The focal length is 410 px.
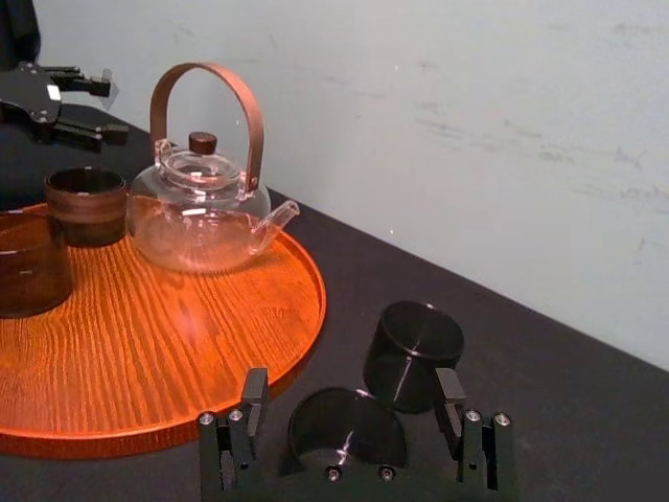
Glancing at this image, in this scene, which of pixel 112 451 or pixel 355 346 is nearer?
pixel 112 451

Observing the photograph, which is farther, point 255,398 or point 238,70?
point 238,70

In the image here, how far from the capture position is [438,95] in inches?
18.47

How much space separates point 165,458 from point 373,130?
42.5 centimetres

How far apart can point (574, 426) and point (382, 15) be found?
18.21 inches

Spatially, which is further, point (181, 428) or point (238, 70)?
point (238, 70)

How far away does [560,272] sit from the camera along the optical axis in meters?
0.46

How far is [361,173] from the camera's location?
55.4cm

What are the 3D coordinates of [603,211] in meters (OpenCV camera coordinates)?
(0.275, -0.047, 0.421)

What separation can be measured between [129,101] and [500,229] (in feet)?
2.28

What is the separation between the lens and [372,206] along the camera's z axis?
56.1cm

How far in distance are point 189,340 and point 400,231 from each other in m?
0.32

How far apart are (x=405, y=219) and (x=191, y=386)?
0.35 metres

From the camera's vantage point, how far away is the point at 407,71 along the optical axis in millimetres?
478

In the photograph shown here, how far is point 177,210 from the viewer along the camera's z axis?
0.37 meters

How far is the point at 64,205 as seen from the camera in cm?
37.4

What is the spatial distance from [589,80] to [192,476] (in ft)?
1.53

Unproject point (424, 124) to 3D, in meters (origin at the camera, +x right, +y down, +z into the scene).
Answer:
(0.105, -0.158, 0.488)

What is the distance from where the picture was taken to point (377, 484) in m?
0.12

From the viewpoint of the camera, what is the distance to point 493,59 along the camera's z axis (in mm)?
428

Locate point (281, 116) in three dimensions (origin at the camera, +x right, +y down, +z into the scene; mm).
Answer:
(-79, -203, 592)

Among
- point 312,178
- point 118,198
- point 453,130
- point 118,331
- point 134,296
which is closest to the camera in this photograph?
point 118,331

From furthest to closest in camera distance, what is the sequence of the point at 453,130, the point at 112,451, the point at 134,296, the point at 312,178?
the point at 312,178 → the point at 453,130 → the point at 134,296 → the point at 112,451
